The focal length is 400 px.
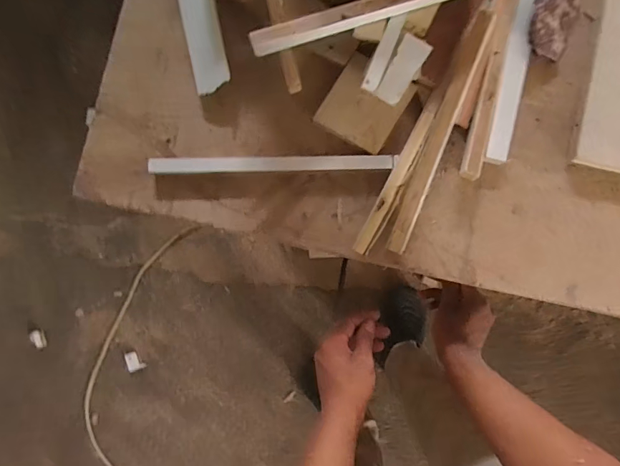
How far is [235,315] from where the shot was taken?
1.225 meters

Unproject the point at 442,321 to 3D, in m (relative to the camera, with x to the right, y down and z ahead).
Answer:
(0.180, 0.120, 0.544)

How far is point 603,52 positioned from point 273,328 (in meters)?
1.008

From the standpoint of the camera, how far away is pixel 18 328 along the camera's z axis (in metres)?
1.199

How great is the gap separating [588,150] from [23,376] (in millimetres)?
1480

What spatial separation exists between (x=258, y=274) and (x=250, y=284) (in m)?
0.042

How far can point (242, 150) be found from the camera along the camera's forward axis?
500mm

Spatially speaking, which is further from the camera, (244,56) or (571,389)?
(571,389)

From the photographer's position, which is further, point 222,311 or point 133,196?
point 222,311

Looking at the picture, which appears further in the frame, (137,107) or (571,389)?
(571,389)

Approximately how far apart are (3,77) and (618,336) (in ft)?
6.550

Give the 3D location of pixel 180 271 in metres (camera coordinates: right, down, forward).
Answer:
(-0.401, 0.119, 1.240)

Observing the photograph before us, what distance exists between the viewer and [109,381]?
119.0cm

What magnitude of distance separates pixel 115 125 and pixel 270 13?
0.234 metres

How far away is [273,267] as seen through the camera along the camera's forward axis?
1.225m

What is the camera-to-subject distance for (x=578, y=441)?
37.7 cm

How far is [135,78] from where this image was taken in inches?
19.64

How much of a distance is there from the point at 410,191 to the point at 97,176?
0.378 meters

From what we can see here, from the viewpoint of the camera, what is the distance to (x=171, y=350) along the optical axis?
1.206 metres

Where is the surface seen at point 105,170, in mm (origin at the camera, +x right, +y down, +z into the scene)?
(-250, -77, 490)

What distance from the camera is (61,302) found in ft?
4.020
